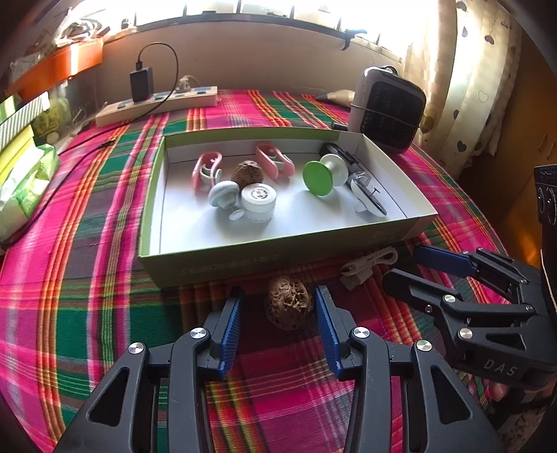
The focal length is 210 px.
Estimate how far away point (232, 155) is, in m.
0.217
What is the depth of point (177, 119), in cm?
27.9
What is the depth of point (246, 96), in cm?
39.3
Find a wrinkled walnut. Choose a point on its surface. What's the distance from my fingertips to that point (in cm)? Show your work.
Where the fingertips would meet: pixel (277, 293), depth: about 13.1 cm
Wrinkled walnut: pixel (288, 301), depth: about 11.0 cm
Forward = object depth - fingertip depth = 11.0 - 13.1 = -2.1 cm
Right of the fingertips: about 0.6 cm
Down from the fingertips: about 0.0 cm
Distance = sqrt(forward^2 + right^2 + down^2) = sqrt((-2.1)^2 + 0.6^2 + 0.0^2) = 2.2 cm
